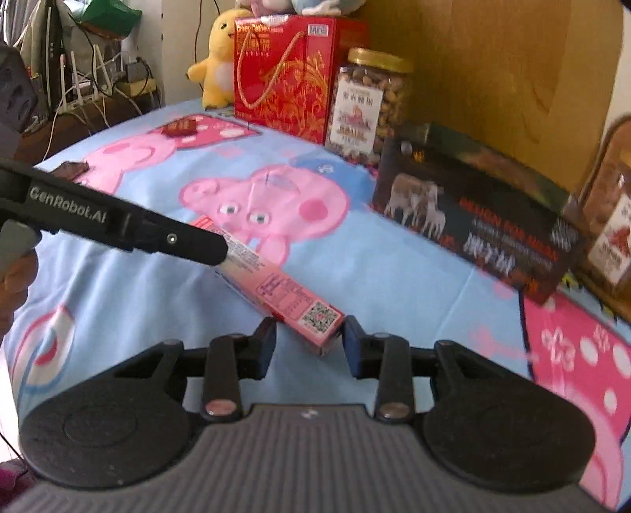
[INFO] depth to pixel (251, 92): 43.8cm
[INFO] depth reading for the long pink snack box at (284, 292): 14.9cm
[INFO] pixel (368, 34) vs pixel (98, 319) nearer: Pixel (98, 319)
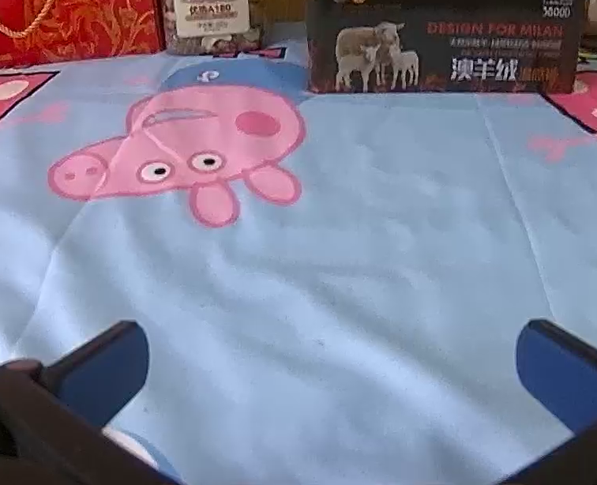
[INFO] depth to the blue pig-print cloth at (366, 247): 28.2cm
[INFO] depth reading for the black open cardboard box at (444, 42): 38.2cm
[INFO] pixel (582, 327) vs pixel (493, 471) nearer: Pixel (493, 471)
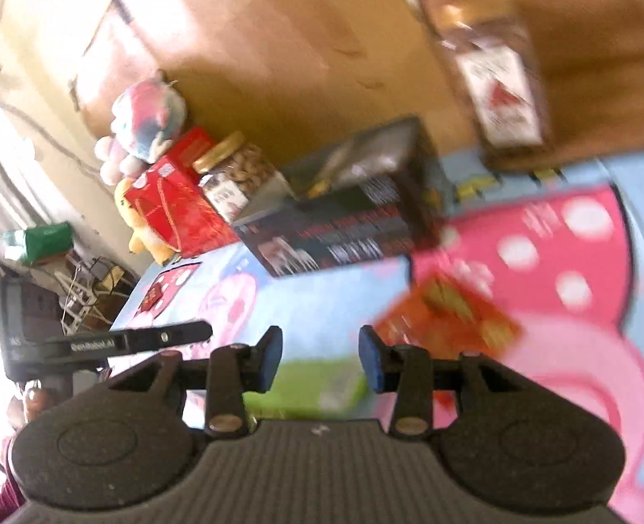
[INFO] depth to the orange-red packet at (453, 321): 18.1cm
[INFO] depth reading for pixel (338, 119): 43.9cm
[INFO] pixel (140, 40) vs pixel (133, 275) nearer: Pixel (140, 40)
